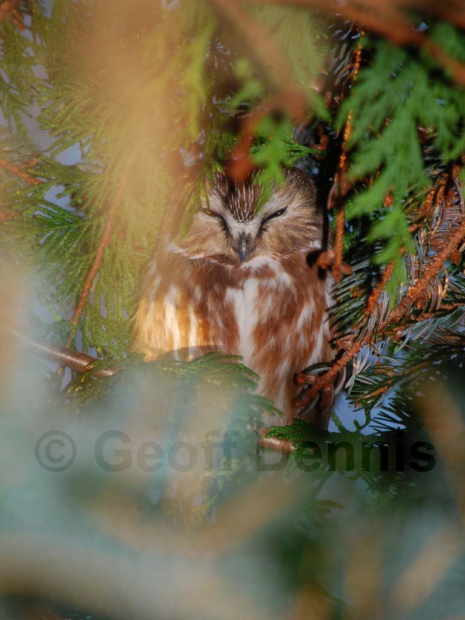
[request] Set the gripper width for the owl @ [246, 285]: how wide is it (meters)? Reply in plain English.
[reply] Approximately 0.106 m.
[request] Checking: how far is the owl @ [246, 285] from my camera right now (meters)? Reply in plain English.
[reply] Roughly 0.477 m.
